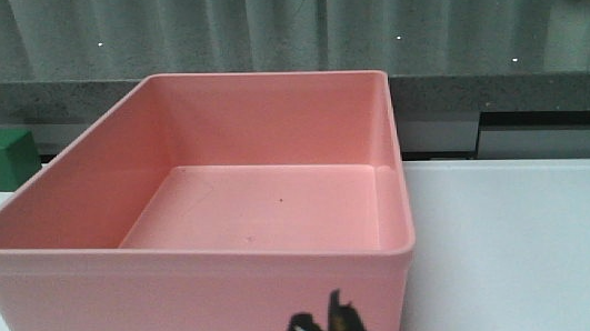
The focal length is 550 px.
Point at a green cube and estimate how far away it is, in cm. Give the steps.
Location: (1, 158)
Endpoints: (2, 129), (2, 190)
Apparent size = 190 − 129 = 61 px
Actual size ≈ 6.5 cm
Depth = focal length × actual size / apparent size = 550 × 6.5 / 61 = 58.6 cm
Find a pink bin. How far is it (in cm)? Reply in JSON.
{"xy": [206, 216], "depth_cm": 49.8}
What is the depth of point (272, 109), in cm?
55.3
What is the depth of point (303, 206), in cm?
51.0
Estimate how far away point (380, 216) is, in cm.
46.5
